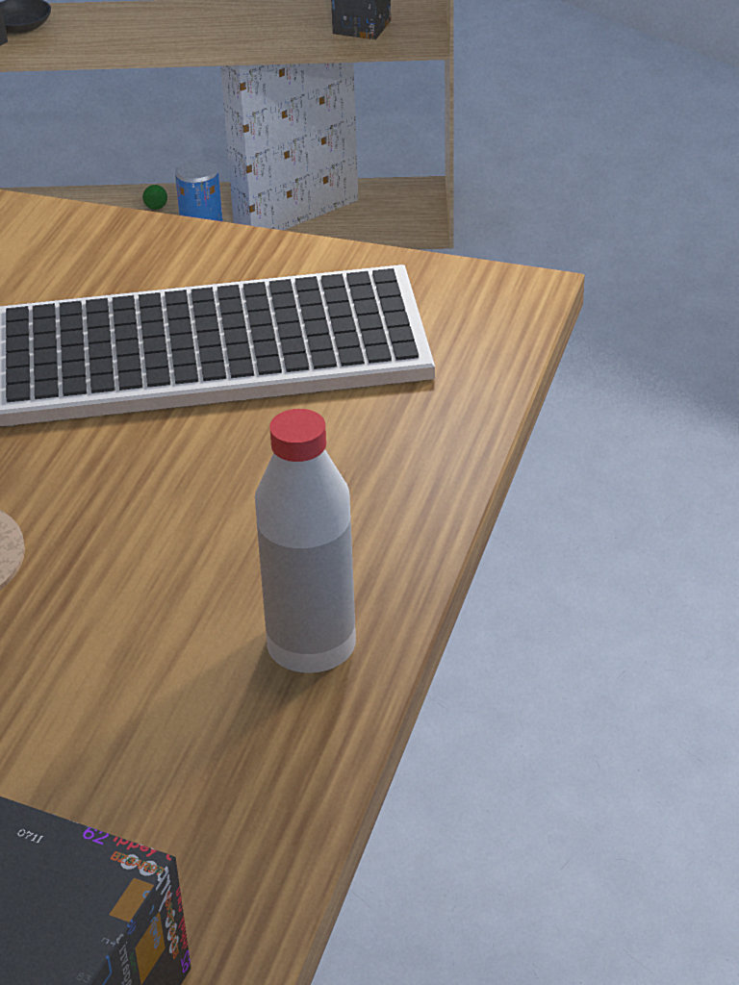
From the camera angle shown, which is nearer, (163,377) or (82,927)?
(82,927)

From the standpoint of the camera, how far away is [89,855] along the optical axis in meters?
0.899

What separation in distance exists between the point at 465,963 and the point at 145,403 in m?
0.870

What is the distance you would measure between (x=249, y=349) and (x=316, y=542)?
31.5 cm

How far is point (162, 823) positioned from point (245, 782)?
0.052 metres

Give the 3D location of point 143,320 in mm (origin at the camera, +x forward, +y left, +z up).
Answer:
(1364, 160, 122)

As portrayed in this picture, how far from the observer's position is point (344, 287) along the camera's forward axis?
1.393 m

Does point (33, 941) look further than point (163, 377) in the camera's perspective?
No

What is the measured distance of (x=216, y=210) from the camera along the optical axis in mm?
2960

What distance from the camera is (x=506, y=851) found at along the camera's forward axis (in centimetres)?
205.3

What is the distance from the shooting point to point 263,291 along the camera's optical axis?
1.388 m

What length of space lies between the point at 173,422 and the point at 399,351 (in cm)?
16.3

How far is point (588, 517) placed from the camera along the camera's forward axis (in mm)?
2473

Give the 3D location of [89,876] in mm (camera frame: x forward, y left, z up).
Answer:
(889, 129, -178)

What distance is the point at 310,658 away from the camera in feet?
3.620

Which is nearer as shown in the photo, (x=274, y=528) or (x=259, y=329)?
(x=274, y=528)

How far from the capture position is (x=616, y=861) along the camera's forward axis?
2039 millimetres
